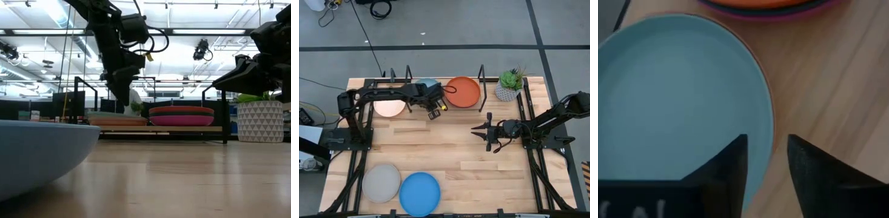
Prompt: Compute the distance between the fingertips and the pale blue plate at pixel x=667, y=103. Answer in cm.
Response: Approximately 12.3cm.

